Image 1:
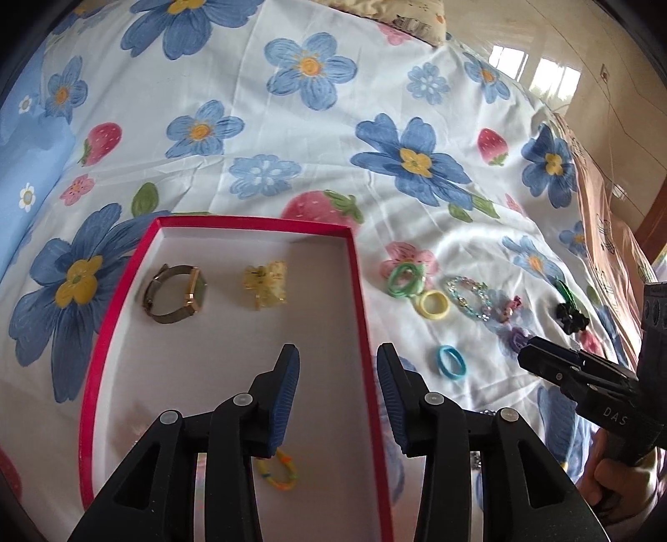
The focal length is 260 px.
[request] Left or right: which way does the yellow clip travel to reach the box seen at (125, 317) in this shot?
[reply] left
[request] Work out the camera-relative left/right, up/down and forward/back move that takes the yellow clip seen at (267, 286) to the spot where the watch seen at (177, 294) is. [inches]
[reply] 3.4 left, 0.3 down, 0.1 back
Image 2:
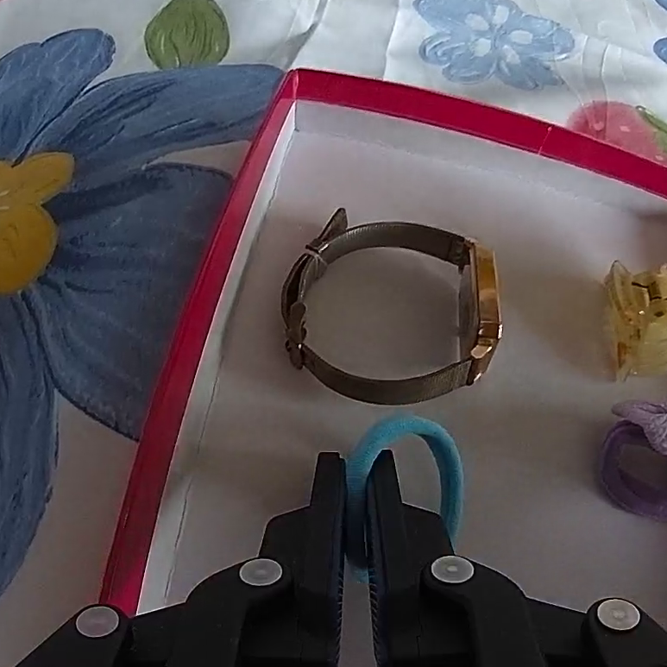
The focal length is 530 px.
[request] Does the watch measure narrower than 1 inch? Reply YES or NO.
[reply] NO.
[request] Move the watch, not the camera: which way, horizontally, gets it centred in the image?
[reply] left
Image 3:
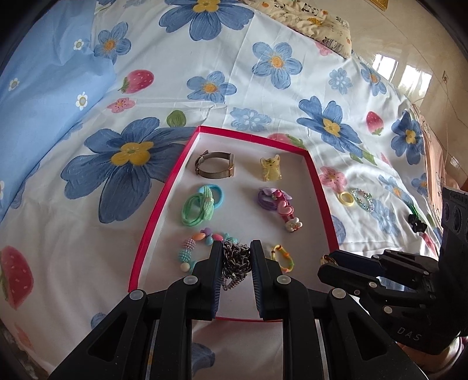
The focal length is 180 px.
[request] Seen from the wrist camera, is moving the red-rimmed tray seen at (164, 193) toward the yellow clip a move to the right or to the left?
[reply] right
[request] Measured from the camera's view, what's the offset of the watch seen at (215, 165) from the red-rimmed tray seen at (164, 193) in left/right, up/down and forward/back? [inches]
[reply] 1.9 right, 1.9 up, 3.2 forward
